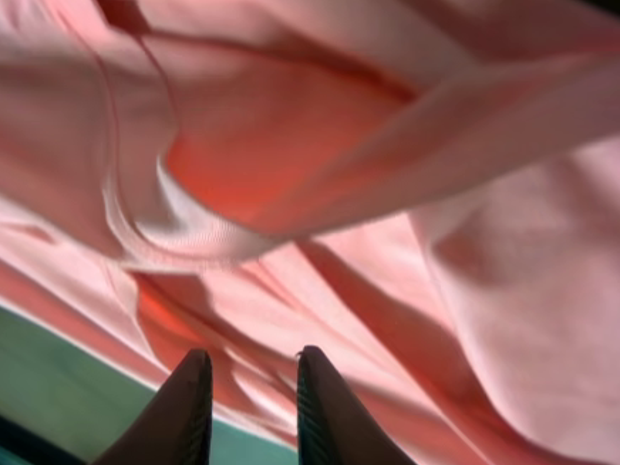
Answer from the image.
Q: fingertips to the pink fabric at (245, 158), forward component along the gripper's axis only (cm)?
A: about 5.0 centimetres
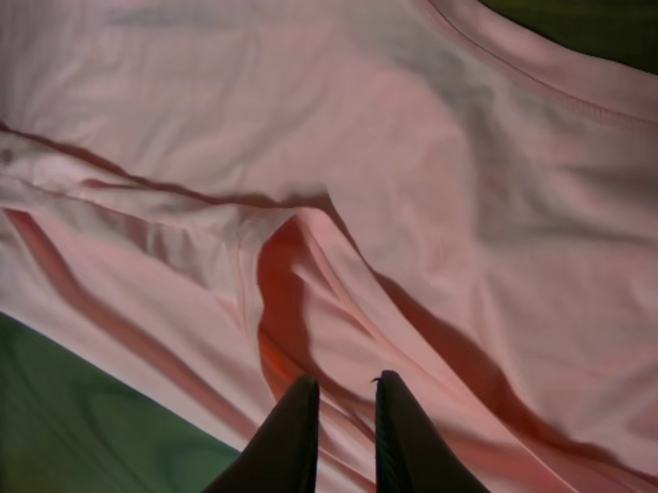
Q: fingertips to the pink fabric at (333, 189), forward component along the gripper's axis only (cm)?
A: about 14.8 centimetres
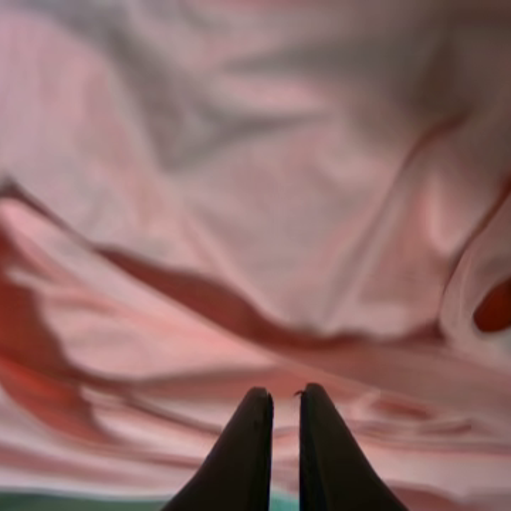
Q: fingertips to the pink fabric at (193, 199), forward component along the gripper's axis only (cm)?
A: about 10.7 centimetres
